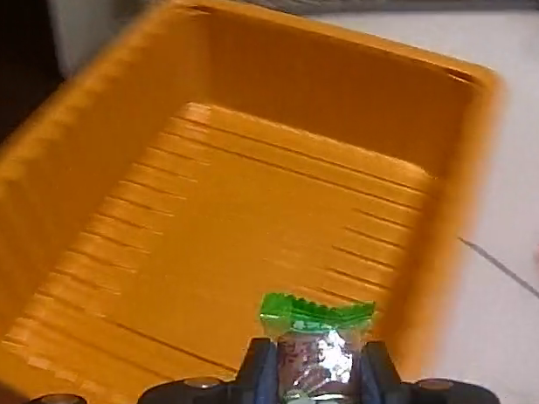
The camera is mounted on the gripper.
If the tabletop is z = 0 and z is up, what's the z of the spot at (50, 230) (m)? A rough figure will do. 0.03
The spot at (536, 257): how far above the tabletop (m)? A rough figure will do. 0.00
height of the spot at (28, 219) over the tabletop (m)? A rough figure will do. 0.04
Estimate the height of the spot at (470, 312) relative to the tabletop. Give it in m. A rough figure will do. 0.00
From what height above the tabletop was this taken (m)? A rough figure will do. 0.27
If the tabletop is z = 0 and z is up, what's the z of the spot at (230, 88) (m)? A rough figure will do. 0.02
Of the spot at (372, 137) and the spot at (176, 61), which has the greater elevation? spot at (176, 61)
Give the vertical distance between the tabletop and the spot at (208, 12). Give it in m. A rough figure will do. 0.07
